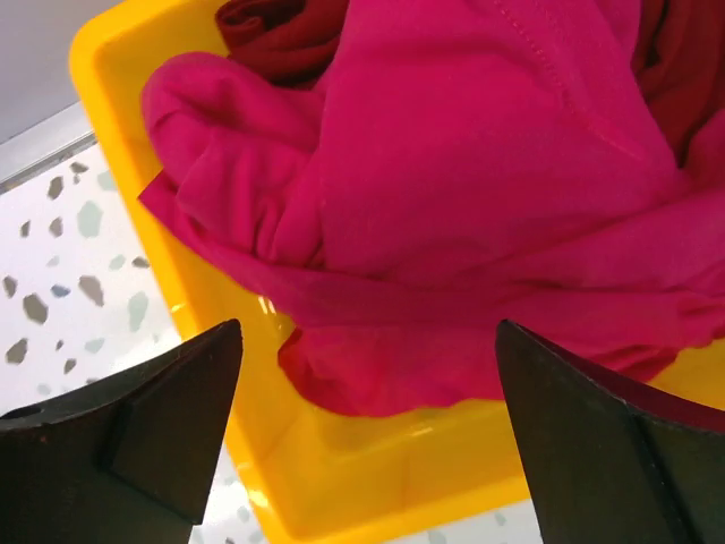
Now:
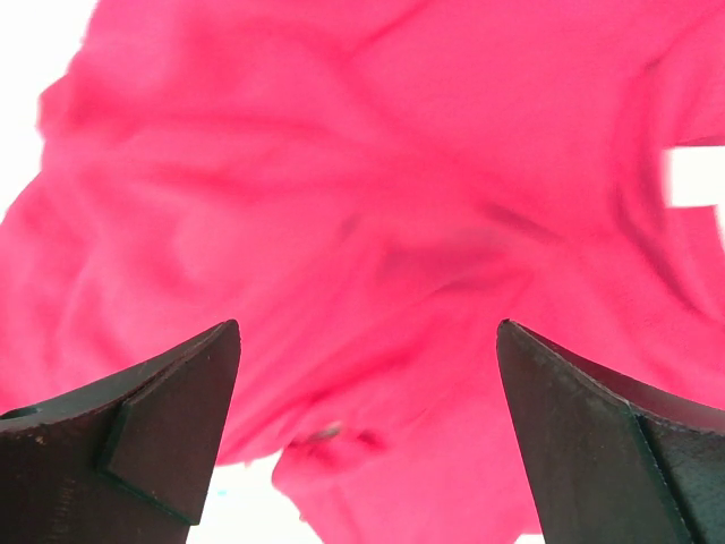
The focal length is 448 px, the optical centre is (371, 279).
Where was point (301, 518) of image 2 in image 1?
out of view
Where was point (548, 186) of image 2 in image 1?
out of view
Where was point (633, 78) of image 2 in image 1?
out of view
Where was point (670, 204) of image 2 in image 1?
out of view
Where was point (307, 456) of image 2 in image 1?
out of view
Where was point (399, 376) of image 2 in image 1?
out of view
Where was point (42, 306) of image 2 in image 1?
out of view
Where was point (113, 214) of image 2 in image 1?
out of view
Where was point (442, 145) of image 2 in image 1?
out of view
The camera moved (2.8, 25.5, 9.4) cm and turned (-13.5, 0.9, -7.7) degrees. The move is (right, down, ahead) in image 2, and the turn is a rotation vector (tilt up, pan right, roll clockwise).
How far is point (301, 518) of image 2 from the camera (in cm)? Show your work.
Same point in image 1: out of view, so can't triangulate
Depth ≈ 29.6 cm
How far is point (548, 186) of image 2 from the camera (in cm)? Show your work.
Same point in image 1: out of view, so can't triangulate
Depth ≈ 21.1 cm
